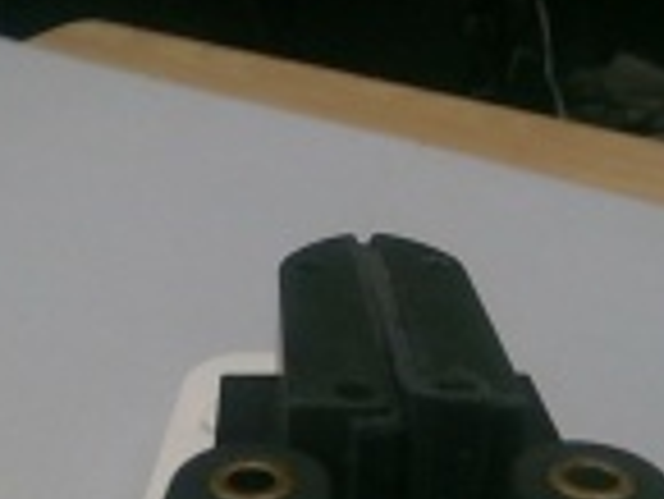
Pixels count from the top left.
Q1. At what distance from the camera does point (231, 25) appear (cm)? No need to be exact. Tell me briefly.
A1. I'd say 165 cm.

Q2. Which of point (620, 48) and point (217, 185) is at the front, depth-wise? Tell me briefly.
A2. The closer one is point (217, 185).

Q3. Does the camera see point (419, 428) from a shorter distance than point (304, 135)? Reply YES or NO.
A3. YES.

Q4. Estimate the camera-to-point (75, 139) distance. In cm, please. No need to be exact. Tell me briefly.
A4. Depth: 55 cm.

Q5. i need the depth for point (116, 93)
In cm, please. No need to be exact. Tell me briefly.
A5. Looks like 60 cm.

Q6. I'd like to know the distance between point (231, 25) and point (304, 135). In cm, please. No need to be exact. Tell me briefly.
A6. 117 cm

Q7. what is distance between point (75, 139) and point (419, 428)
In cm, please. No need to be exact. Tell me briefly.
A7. Just about 50 cm.

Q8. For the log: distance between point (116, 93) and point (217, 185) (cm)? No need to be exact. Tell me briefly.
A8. About 15 cm, straight-line.

